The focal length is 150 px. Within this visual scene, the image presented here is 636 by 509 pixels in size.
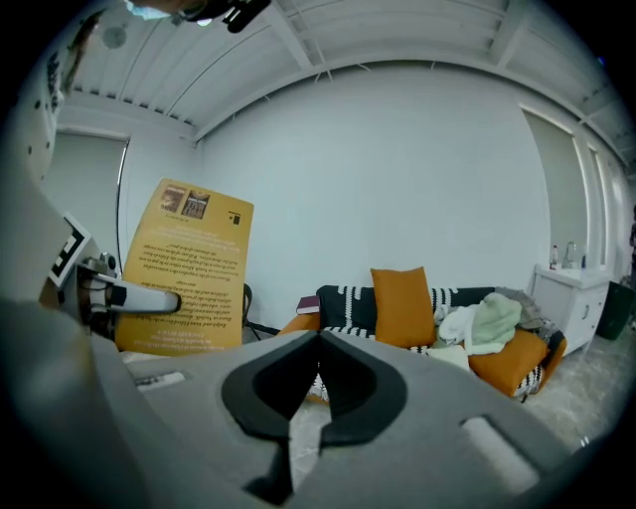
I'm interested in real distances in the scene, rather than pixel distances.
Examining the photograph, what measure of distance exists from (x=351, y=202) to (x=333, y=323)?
926mm

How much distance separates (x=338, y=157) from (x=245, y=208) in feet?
3.614

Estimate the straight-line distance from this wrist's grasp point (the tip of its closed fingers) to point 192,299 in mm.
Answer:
175

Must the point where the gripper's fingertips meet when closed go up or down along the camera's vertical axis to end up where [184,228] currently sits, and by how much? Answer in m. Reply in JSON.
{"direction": "up", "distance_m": 0.095}

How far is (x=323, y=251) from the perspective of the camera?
1177mm

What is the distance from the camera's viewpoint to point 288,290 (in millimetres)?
1326

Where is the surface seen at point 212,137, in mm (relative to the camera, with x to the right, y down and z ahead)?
(-1540, -1715, 1547)

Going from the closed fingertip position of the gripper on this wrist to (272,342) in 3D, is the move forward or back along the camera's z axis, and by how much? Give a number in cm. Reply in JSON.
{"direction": "back", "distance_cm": 2.4}

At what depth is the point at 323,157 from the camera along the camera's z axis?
3.590 ft

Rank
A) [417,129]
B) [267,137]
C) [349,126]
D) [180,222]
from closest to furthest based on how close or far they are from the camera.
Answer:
1. [180,222]
2. [417,129]
3. [349,126]
4. [267,137]

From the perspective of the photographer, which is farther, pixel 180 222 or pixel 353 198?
pixel 353 198

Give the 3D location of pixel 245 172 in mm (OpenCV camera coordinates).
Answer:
(-773, -889, 1372)

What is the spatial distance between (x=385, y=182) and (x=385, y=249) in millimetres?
481

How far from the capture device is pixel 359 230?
1.068 meters

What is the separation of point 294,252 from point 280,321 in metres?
0.718

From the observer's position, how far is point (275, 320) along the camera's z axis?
1422 millimetres

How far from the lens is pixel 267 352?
68 millimetres

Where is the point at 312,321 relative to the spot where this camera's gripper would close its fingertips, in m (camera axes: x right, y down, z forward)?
(-0.040, 0.386, 0.868)

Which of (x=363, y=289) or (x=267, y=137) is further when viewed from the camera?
(x=267, y=137)

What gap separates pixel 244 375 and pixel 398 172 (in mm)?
1241

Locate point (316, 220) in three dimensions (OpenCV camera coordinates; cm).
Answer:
(-2.3, -29.1, 117.1)

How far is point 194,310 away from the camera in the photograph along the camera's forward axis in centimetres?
16.2

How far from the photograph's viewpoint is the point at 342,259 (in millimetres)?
1132

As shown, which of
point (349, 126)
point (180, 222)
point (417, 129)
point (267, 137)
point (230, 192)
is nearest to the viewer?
point (180, 222)

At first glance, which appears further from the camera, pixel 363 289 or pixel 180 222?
pixel 363 289

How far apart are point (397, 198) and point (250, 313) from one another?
177.8 cm

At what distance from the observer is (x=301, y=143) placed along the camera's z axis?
1142mm
